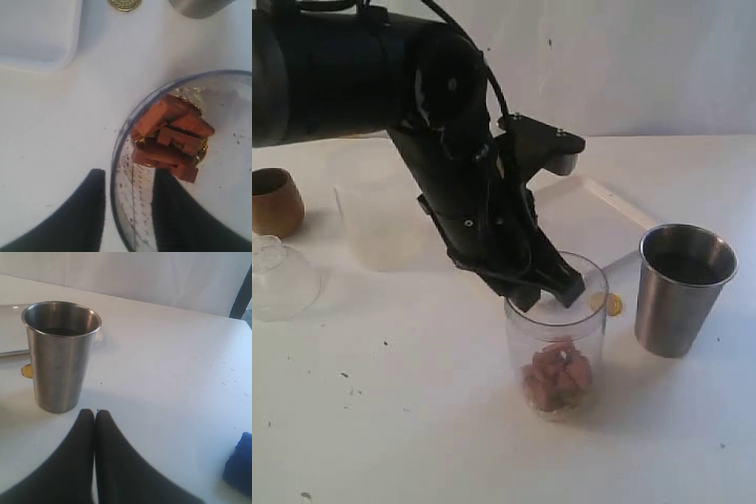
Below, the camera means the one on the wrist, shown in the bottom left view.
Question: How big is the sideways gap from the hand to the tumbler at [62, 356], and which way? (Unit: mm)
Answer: Probably 30 mm to the left.

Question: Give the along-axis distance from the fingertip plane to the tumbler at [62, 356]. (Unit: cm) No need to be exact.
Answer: About 15 cm along the axis.

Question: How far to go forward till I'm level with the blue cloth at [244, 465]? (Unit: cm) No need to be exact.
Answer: Approximately 12 cm.

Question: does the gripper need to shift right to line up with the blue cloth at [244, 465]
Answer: yes

